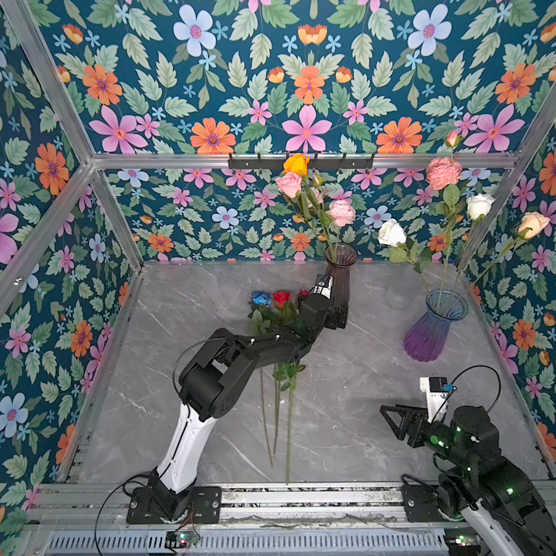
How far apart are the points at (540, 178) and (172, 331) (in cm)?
112.0
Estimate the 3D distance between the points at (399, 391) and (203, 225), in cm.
79.7
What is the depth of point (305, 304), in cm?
76.3
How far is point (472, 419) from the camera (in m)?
0.59
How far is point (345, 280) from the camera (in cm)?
100.3
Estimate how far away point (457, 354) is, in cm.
99.2
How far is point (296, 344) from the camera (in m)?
0.74
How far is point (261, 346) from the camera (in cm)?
63.0
